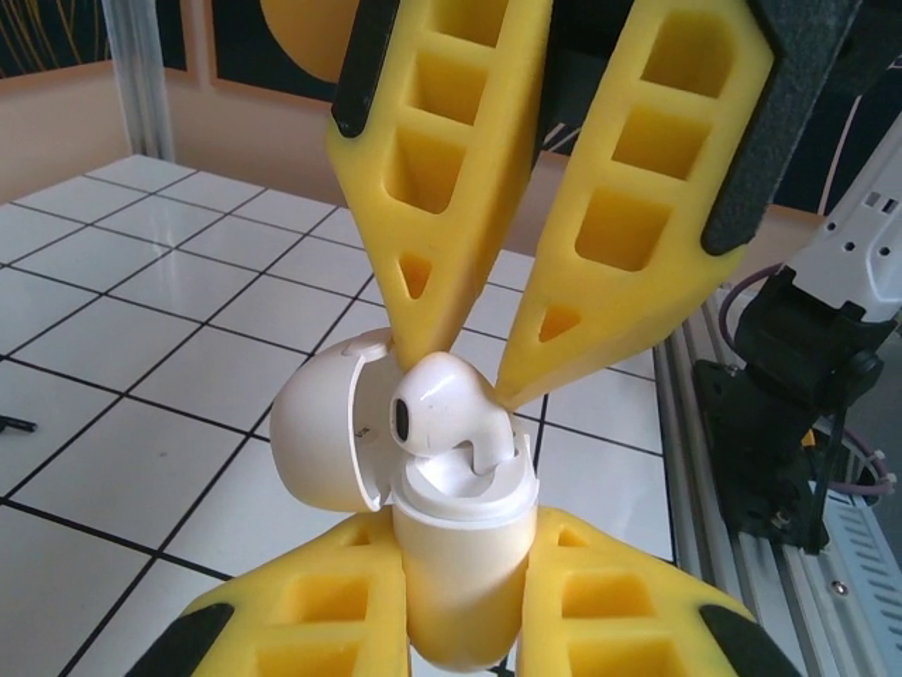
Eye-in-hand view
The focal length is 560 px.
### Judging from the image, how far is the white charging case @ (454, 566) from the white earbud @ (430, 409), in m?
I'd say 0.020 metres.

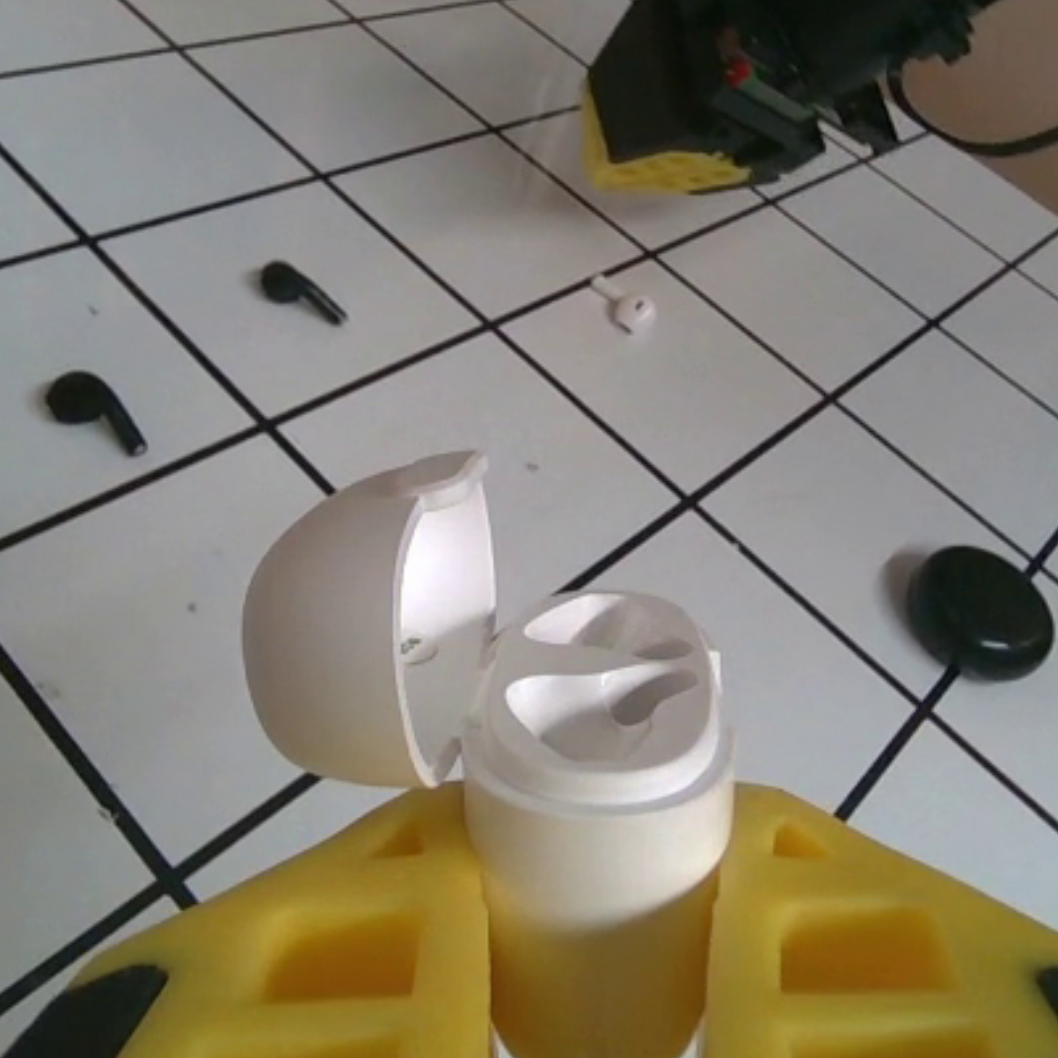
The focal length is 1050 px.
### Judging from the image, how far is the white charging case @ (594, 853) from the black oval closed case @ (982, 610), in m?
I'd say 0.299 metres.

